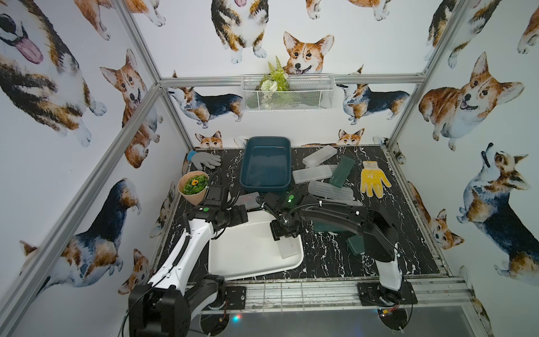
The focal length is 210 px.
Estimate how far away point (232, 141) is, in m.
1.261
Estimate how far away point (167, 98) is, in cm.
98.2
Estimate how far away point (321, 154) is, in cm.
116.7
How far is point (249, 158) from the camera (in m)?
1.173
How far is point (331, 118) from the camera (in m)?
1.153
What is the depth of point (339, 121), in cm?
116.2
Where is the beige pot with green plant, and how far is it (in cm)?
(190, 183), 93.2 cm
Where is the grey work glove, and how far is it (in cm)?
(200, 159), 118.5 cm
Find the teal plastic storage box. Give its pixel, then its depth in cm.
(265, 163), 115.9 cm
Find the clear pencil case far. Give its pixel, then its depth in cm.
(313, 158), 113.9 cm
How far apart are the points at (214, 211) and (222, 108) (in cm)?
67.5
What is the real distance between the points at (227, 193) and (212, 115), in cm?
58.6
